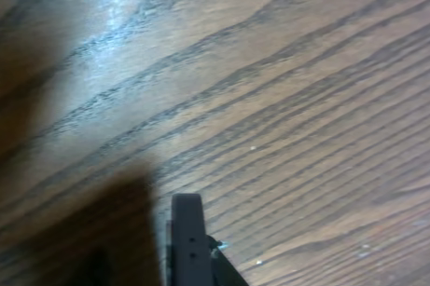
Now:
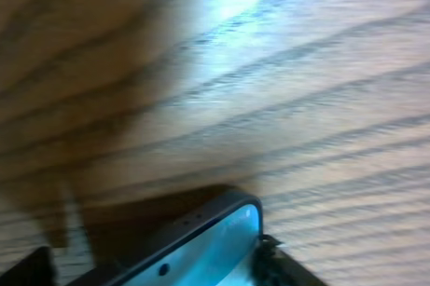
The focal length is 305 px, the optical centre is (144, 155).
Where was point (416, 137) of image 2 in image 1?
[178, 125]
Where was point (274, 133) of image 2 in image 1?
[50, 157]
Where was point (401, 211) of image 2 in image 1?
[198, 187]
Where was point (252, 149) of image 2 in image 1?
[35, 177]
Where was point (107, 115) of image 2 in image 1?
out of view
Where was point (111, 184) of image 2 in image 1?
out of view
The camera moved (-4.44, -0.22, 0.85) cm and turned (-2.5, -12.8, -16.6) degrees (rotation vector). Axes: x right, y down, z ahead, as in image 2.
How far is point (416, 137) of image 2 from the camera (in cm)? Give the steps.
Same point in image 1: (178, 125)
Lens distortion: small
With the camera's turn undone = (178, 125) rotated by (2.5, 12.8, 16.6) degrees = (259, 131)
Disparity in x = 259 − 416 = -157 px
Pixels from centre = 259 − 144 = 115 px
Depth = (focal length × move right − pixels from centre × move ahead) ÷ disparity = (305 × (-4.44) − 115 × 0.85) ÷ (-157) = (-1354.2 − 97.75) ÷ (-157) = -1451.95 ÷ (-157) = 9.2 cm
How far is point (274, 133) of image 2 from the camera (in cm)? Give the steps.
Same point in image 1: (50, 157)
Lens distortion: small
With the camera's turn undone = (50, 157) rotated by (2.5, 12.8, 16.6) degrees = (125, 128)
Disparity in x = 125 − 274 = -149 px
Pixels from centre = 125 − 144 = -19 px
Depth = (focal length × move right − pixels from centre × move ahead) ÷ disparity = (305 × (-4.44) − (-19) × 0.85) ÷ (-149) = (-1354.2 − (-16.15)) ÷ (-149) = -1338.05 ÷ (-149) = 9.0 cm
